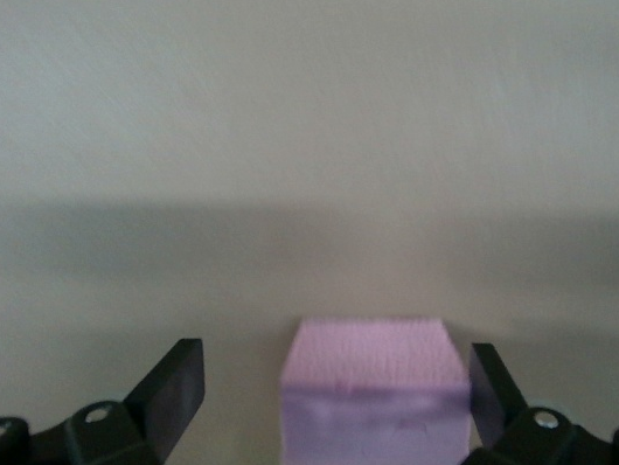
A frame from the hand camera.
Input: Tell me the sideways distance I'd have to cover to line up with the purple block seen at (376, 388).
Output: 14 millimetres right
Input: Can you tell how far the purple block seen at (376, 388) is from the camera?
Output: 147 millimetres
